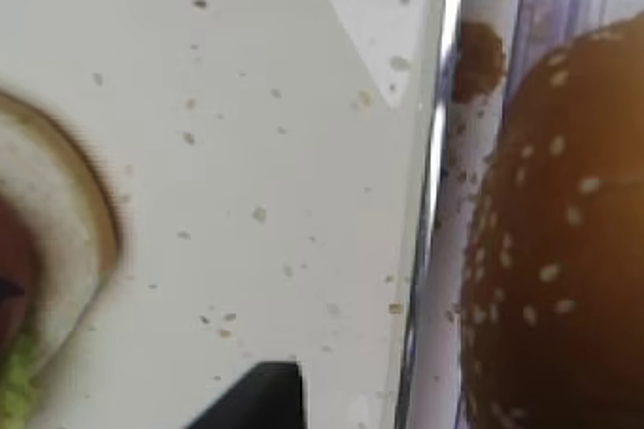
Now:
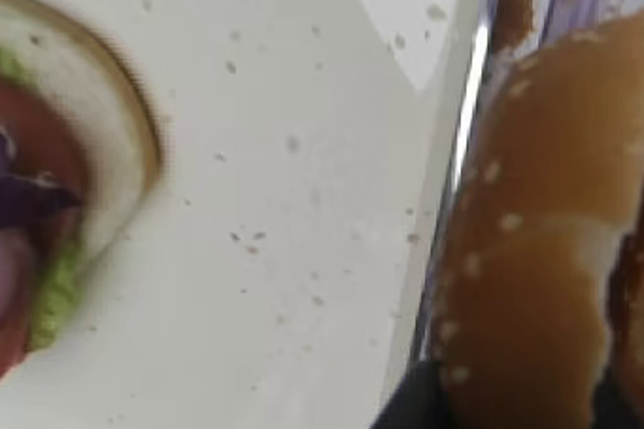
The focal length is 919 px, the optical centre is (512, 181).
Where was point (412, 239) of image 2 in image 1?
[394, 308]
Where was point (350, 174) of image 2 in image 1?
[322, 244]
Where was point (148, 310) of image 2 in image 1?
[117, 408]
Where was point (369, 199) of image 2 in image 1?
[345, 270]
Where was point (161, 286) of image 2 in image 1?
[129, 380]
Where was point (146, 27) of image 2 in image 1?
[97, 101]
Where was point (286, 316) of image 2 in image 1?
hidden
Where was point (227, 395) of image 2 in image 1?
out of view
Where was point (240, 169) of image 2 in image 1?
[206, 246]
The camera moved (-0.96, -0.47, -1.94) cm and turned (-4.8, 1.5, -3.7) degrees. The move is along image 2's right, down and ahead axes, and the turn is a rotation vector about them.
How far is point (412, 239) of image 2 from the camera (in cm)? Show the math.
Match in image 1: (394, 308)
Lens distortion: small
Corrected for the turn = (394, 308) rotated by (4.8, -1.5, 3.7) degrees = (365, 222)
Shift in x = 365 − 412 = -47 px
Pixels from centre = 365 − 512 = -147 px
Depth = (focal length × move right − pixels from centre × move ahead) / shift = (919 × (-0.96) − (-147) × (-1.94)) / (-47) = (-882.24 − 285.18) / (-47) = -1167.42 / (-47) = 24.8 cm
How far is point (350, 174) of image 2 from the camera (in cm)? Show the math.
Match in image 1: (322, 244)
Lens distortion: small
Corrected for the turn = (322, 244) rotated by (4.8, -1.5, 3.7) degrees = (296, 154)
Shift in x = 296 − 350 = -54 px
Pixels from centre = 296 − 512 = -216 px
Depth = (focal length × move right − pixels from centre × move ahead) / shift = (919 × (-0.96) − (-216) × (-1.94)) / (-54) = (-882.24 − 419.04) / (-54) = -1301.28 / (-54) = 24.1 cm
